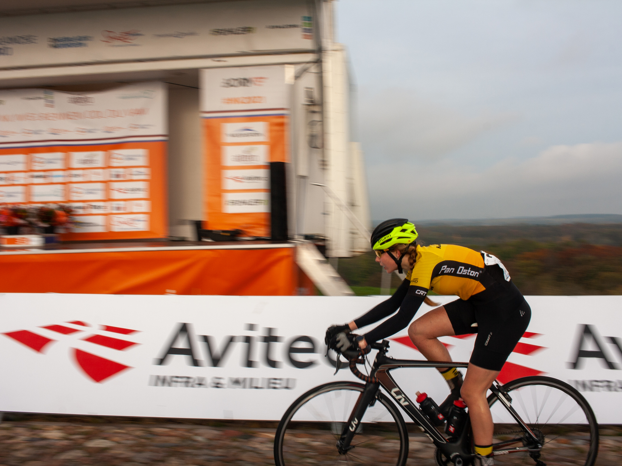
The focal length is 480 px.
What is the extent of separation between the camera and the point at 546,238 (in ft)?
23.9

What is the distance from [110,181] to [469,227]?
218 inches

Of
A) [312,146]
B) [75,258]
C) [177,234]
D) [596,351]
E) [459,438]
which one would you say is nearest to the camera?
[459,438]

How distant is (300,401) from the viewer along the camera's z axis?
8.75 feet

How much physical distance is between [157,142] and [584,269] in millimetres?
6586

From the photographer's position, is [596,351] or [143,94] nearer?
[596,351]

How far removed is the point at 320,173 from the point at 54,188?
13.9ft

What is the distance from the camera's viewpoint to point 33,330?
3941 mm

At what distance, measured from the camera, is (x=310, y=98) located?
6.72 meters

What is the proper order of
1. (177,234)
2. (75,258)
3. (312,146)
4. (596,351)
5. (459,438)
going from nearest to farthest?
(459,438) < (596,351) < (75,258) < (312,146) < (177,234)

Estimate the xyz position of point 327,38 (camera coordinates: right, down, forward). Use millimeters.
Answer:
(222, -2594, 6368)

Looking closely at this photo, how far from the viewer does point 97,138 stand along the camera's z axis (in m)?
7.48

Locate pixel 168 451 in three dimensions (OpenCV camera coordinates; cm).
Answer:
(-101, 155, 339)

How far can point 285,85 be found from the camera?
665 cm

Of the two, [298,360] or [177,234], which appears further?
[177,234]

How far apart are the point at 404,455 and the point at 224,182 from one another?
4.79 m

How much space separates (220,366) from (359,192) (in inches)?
160

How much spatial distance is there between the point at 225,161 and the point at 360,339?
15.4 feet

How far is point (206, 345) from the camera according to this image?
3.78 meters

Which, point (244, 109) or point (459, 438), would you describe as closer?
point (459, 438)

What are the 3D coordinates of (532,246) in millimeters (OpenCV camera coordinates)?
(3384, 206, 7301)

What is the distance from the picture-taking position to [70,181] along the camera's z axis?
7.51m

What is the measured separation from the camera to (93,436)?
361 centimetres
